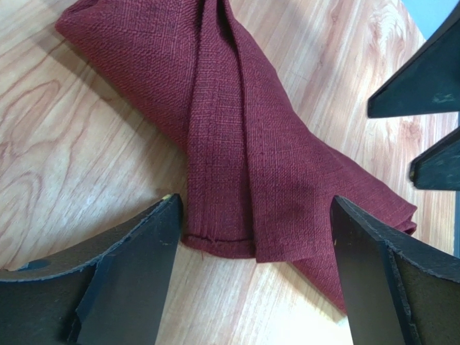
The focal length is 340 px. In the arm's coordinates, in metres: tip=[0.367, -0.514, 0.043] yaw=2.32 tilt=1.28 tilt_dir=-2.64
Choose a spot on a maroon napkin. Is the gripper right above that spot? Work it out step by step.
Maroon napkin: at (157, 32)
Where the gripper would land: (253, 205)
Error right in the picture ~ -0.056 m
Error up in the picture ~ 0.057 m
Picture right, in the arm's axes = (cos(yaw), sin(yaw)) = (cos(2.32), sin(2.32)) = (-0.681, 0.732)
Picture up, in the arm's axes = (-sin(yaw), cos(yaw)) = (-0.732, -0.681)
Move = error right * picture right + error up * picture up = -0.056 * (-0.681, 0.732) + 0.057 * (-0.732, -0.681) = (-0.004, -0.080) m
Goal = tip + move = (0.367, -0.514) + (-0.004, -0.080) = (0.363, -0.594) m
Length of the move = sqrt((-0.004)**2 + (-0.080)**2) = 0.080 m
Lined up (within 0.02 m)? 0.080 >= 0.02, so no
